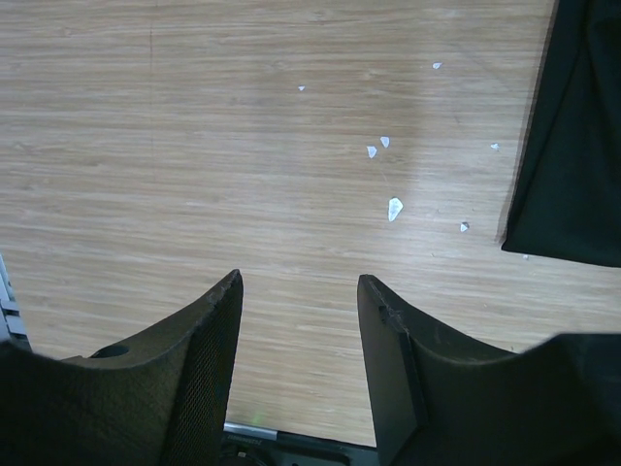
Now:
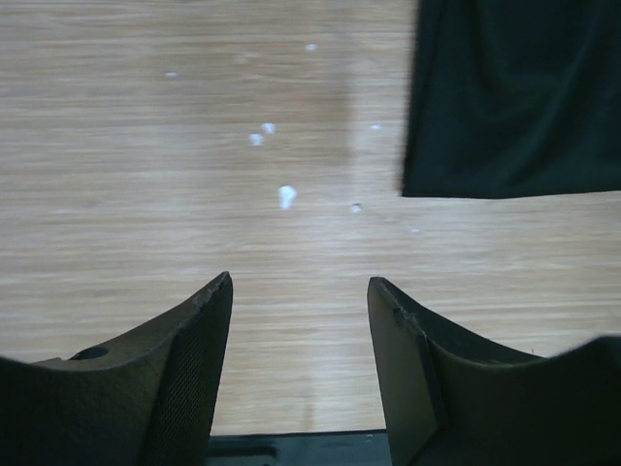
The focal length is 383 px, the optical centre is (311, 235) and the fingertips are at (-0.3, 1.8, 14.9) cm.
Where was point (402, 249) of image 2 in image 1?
[508, 274]
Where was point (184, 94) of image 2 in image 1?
[311, 106]
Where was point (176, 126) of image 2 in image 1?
[298, 135]
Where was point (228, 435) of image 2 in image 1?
[305, 435]
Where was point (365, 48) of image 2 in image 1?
[491, 67]
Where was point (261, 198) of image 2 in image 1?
[369, 208]
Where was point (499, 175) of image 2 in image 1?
out of view
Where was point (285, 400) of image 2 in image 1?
[363, 411]
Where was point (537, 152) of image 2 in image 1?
out of view
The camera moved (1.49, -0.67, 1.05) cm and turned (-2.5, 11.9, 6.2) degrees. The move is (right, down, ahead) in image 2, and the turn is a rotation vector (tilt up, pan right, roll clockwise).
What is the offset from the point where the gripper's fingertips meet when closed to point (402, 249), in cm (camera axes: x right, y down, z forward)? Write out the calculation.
Same point in image 1: (508, 274)
Lens distortion: small, but the point shifts too little to triangulate reliably
Depth by eye ~ 26.9 cm
Right of the camera = (x - centre x) * depth / focal length = (402 - 311) * 26.9 / 383 = 6.4 cm
Down from the camera = (y - centre y) * depth / focal length = (249 - 235) * 26.9 / 383 = 1.0 cm
From the fingertips = (right, down, depth) - fingertips = (6.4, 1.0, 26.9) - (-0.3, 1.8, 14.9) = (6.7, -0.8, 12.0) cm
Between the fingers? no
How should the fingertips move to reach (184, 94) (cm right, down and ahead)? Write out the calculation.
Same point in image 1: (311, 106)
Lens distortion: small
Without the rotation = (311, 106) rotated by (2.5, -11.9, -6.2) degrees = (214, 89)
Parallax in x = 214 - 184 = 30 px
Pixels from centre = 214 - 311 = -97 px
Depth = (focal length * move right - pixels from centre * move ahead) / parallax = (383 * 1.49 - (-97) * 1.05) / 30 = (570.67 - (-101.85)) / 30 = 672.52 / 30 = 22.4 cm
Right of the camera = (x - centre x) * depth / focal length = (184 - 311) * 22.4 / 383 = -7.4 cm
Down from the camera = (y - centre y) * depth / focal length = (94 - 235) * 22.4 / 383 = -8.2 cm
From the fingertips = (right, down, depth) - fingertips = (-7.4, -8.2, 22.4) - (-0.3, 1.8, 14.9) = (-7.1, -10.0, 7.5) cm
Between the fingers? no
